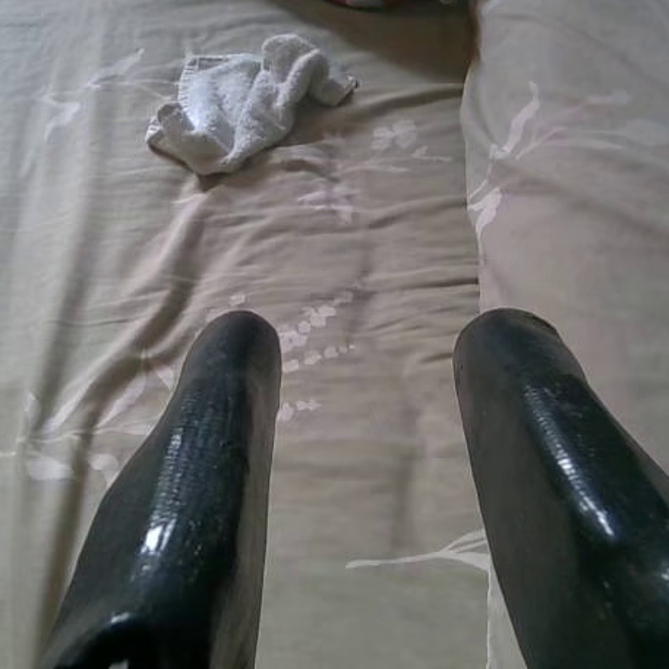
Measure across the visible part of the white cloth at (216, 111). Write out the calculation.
True size ~ 17.9 cm
Opposite edges: (157, 149), (316, 48)
Size in the image = sqrt((316 - 157)**2 + (149 - 48)**2) = 188 px
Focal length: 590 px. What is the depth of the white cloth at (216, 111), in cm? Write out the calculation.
Distance = focal length * true size / size in the image = 590 * 17.9 / 188 = 56.2 cm
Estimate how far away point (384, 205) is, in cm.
50.1
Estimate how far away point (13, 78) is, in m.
0.633
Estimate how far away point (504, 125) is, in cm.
42.3
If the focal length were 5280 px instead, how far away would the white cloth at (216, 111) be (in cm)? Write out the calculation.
Distance = focal length * true size / size in the image = 5280 * 17.9 / 188 = 502.7 cm
